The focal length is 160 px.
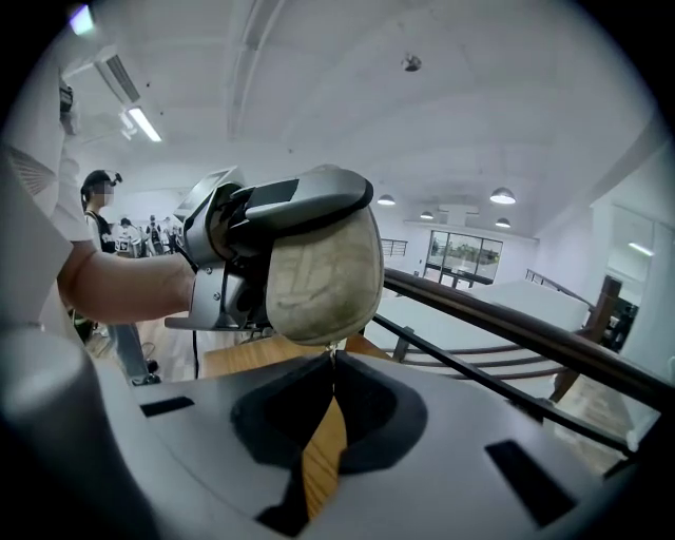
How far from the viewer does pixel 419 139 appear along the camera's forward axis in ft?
8.48

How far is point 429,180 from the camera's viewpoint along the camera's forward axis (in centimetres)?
394.0

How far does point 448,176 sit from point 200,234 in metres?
5.32

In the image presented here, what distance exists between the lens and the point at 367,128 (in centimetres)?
262.6

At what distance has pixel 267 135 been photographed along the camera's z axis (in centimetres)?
282.1

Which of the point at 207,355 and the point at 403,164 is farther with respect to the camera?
the point at 403,164

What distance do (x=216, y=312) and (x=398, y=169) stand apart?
5.11 m

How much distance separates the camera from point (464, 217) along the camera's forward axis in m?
4.31

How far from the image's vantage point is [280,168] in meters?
3.66

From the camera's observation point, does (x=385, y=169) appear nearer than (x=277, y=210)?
No

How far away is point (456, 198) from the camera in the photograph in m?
4.32

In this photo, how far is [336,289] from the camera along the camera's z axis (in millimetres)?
94

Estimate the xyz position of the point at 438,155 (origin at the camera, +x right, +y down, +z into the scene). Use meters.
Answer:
(2.398, -2.759, 2.843)

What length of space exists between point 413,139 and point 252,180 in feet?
13.46

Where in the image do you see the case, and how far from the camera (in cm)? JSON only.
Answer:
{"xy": [323, 268], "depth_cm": 10.0}

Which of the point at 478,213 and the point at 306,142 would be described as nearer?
the point at 306,142

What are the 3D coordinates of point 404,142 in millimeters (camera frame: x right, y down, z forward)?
(1549, -2931, 2825)

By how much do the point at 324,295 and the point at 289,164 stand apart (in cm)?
474.3
